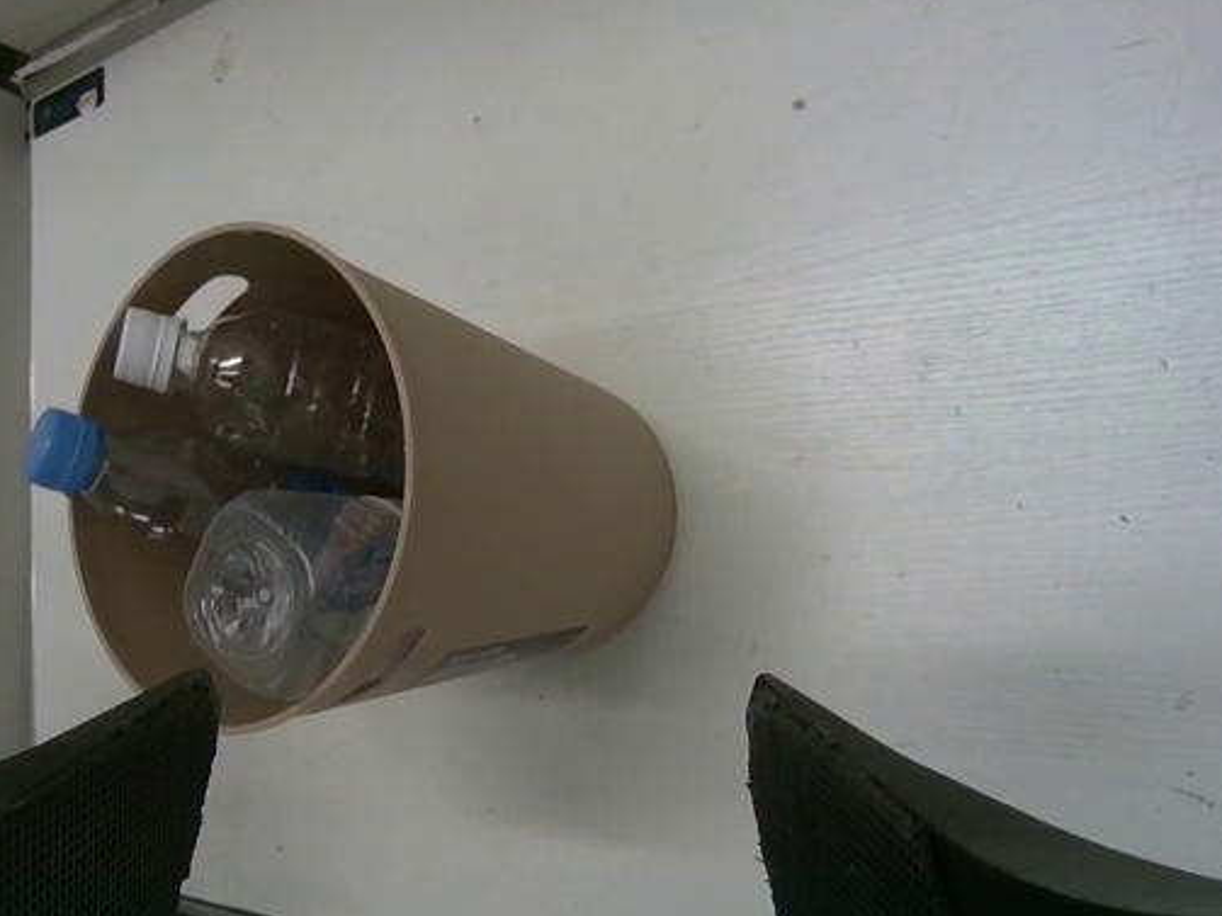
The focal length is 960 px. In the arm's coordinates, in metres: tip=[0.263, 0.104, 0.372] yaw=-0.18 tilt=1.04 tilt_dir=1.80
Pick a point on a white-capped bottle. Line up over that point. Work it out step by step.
White-capped bottle: at (266, 358)
Where the gripper would land: (933, 643)
Error right in the picture: about -0.214 m
Error up in the picture: about 0.116 m
Picture right, in the arm's axes = (cos(yaw), sin(yaw)) = (cos(-0.18), sin(-0.18)) = (0.984, -0.179)
Picture up, in the arm's axes = (-sin(yaw), cos(yaw)) = (0.179, 0.984)
Move = error right * picture right + error up * picture up = -0.214 * (0.984, -0.179) + 0.116 * (0.179, 0.984) = (-0.190, 0.152) m
Target = tip + move = (0.263, 0.104) + (-0.190, 0.152) = (0.073, 0.256) m
Length of the move = sqrt((-0.190)^2 + 0.152^2) = 0.243 m
Lined up to begin with (within 0.02 m)? 0.243 >= 0.02, so no
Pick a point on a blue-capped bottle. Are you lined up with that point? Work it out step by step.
Blue-capped bottle: at (103, 467)
Where the gripper would land: (933, 643)
Error right in the picture: about -0.268 m
Error up in the picture: about 0.070 m
Picture right, in the arm's axes = (cos(yaw), sin(yaw)) = (cos(-0.18), sin(-0.18)) = (0.984, -0.179)
Picture up, in the arm's axes = (-sin(yaw), cos(yaw)) = (0.179, 0.984)
Move = error right * picture right + error up * picture up = -0.268 * (0.984, -0.179) + 0.070 * (0.179, 0.984) = (-0.251, 0.117) m
Target = tip + move = (0.263, 0.104) + (-0.251, 0.117) = (0.012, 0.221) m
Length of the move = sqrt((-0.251)^2 + 0.117^2) = 0.277 m
Lined up (within 0.02 m)? 0.277 >= 0.02, so no
